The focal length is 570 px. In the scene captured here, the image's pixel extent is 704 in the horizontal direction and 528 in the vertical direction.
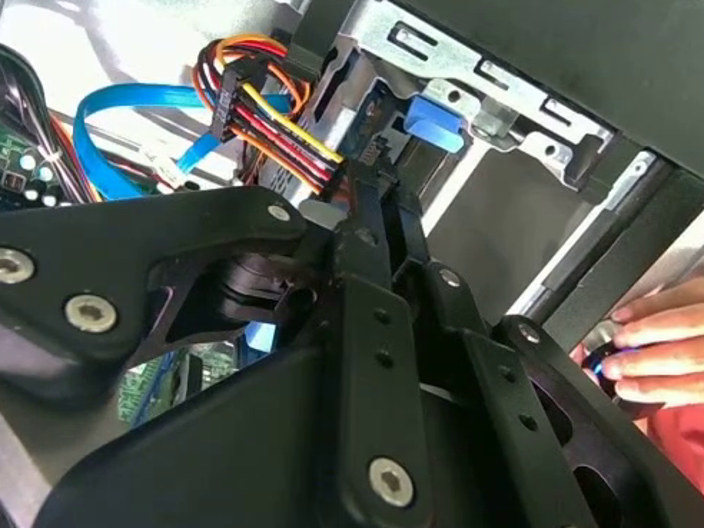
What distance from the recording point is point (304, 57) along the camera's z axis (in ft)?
0.433

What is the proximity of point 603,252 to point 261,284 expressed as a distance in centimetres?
11.5

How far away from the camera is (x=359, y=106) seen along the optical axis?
164 millimetres

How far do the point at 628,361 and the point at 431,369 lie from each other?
35.2cm

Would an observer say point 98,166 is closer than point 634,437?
No

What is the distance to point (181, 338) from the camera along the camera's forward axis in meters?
0.104

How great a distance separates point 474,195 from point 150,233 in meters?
0.207

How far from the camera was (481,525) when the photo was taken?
0.074 meters

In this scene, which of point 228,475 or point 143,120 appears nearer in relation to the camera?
point 228,475

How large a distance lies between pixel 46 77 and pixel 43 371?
0.272m

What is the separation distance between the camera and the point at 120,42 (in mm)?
277

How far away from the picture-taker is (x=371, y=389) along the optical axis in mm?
75

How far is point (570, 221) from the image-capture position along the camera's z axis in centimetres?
18.5

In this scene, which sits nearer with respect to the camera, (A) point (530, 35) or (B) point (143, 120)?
(A) point (530, 35)

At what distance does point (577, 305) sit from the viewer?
184 mm

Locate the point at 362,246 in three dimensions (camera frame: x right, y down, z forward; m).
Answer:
(0.002, -0.004, 0.118)

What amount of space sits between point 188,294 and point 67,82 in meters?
0.237

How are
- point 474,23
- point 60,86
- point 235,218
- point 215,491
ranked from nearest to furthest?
point 215,491 < point 235,218 < point 474,23 < point 60,86

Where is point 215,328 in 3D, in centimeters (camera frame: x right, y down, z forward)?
(-2.6, 1.2, 10.9)

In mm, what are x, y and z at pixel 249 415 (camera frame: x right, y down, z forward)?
(-13, 19, 72)

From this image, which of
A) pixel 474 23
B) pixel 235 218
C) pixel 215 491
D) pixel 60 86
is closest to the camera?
pixel 215 491

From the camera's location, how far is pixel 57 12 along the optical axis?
0.264m

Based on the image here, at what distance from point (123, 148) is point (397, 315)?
259 millimetres
